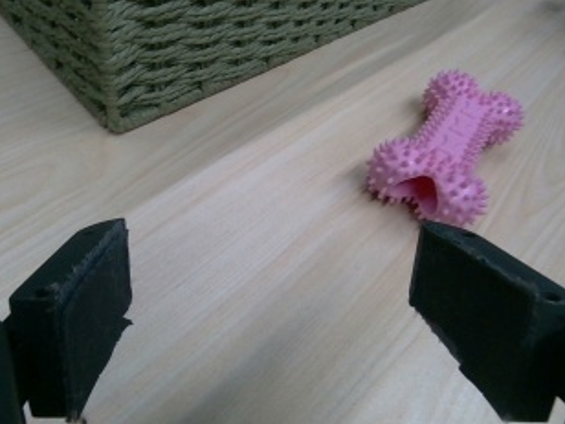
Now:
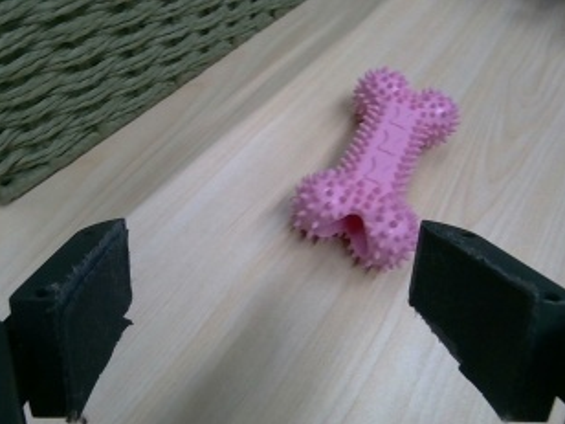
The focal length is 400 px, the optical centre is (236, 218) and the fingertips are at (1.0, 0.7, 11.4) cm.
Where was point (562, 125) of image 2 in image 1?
out of view
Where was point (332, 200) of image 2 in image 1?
[409, 160]
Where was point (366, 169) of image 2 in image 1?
[438, 142]
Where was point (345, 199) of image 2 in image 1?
[420, 161]
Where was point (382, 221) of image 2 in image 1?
[453, 182]
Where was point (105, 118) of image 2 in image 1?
[209, 78]
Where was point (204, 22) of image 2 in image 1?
[301, 15]
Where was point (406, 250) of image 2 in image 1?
[473, 210]
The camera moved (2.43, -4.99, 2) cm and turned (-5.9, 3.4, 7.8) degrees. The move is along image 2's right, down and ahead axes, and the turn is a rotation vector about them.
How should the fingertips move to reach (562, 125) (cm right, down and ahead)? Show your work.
In image 1: out of view, so can't triangulate
Depth by eye ≈ 25.7 cm
Right of the camera ≈ 21.2 cm
Down from the camera ≈ -6.1 cm
Offset = (right, down, depth) − fingertips = (21.2, -6.1, 25.7) − (1.0, 0.7, 11.4) = (20.2, -6.8, 14.3) cm
Between the fingers? no
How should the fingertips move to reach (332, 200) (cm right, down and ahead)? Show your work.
In image 1: (409, 160)
Lens distortion: small
Without the rotation = (409, 160) rotated by (5.9, -3.4, -7.8) degrees = (373, 98)
Shift in y = 98 − 200 = -102 px
Pixels from centre = 98 − 218 = -120 px
Depth = (focal length × move down − pixels from centre × move ahead) ÷ shift = (400 × (-4.99) − (-120) × 2) ÷ (-102) = (-1996 − (-240)) ÷ (-102) = -1756 ÷ (-102) = 17.2 cm
Right of the camera = (x − centre x) × depth ÷ focal length = (332 − 236) × 17.2 ÷ 400 = 4.1 cm
Down from the camera = (y − centre y) × depth ÷ focal length = (200 − 218) × 17.2 ÷ 400 = -0.8 cm
Offset = (right, down, depth) − fingertips = (4.1, -0.8, 17.2) − (1.0, 0.7, 11.4) = (3.1, -1.5, 5.8) cm
Between the fingers? no
